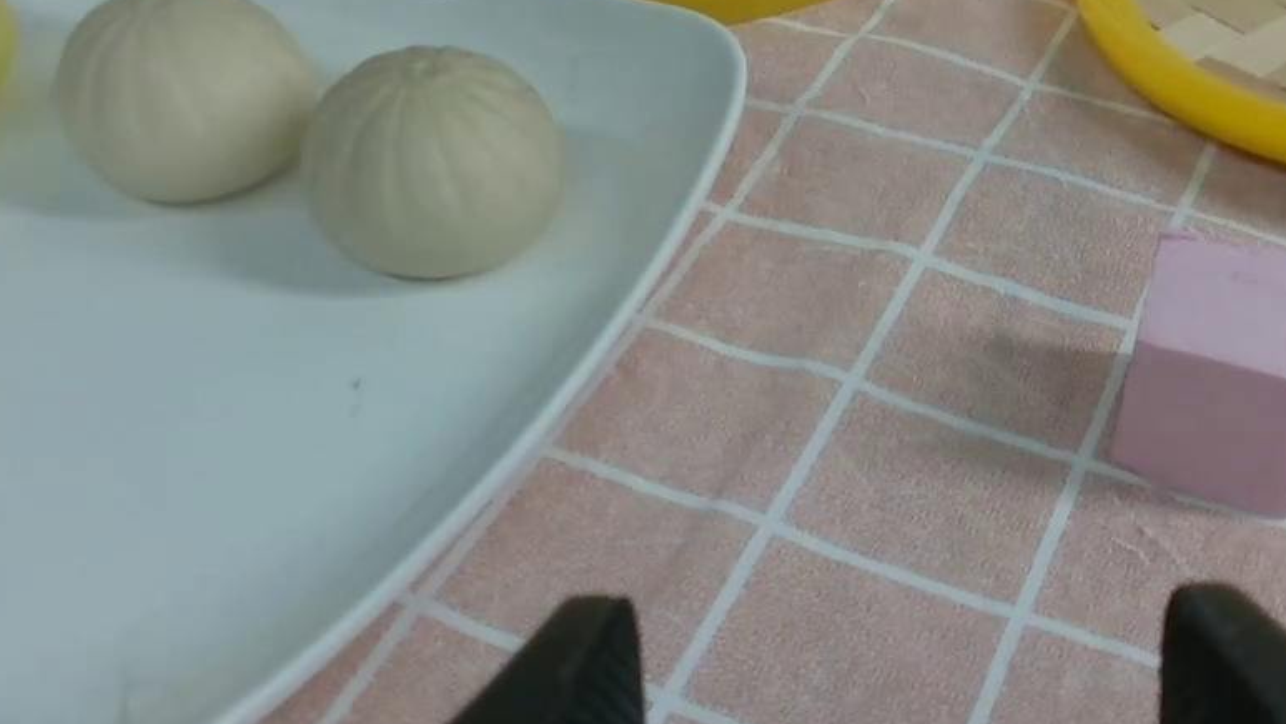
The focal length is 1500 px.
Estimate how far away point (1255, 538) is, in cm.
27.9
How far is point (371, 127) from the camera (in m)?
0.298
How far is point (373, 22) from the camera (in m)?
0.384
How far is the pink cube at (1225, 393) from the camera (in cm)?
28.2
